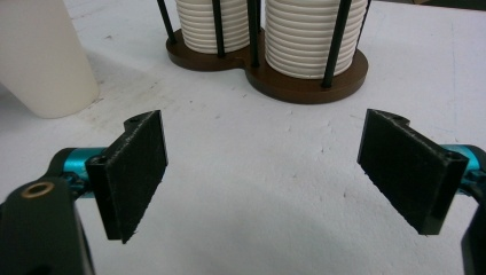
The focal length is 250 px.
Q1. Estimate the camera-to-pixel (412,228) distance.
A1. 120mm

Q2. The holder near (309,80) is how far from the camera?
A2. 195mm

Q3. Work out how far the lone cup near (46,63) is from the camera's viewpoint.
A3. 171mm

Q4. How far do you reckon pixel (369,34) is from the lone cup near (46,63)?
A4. 301mm

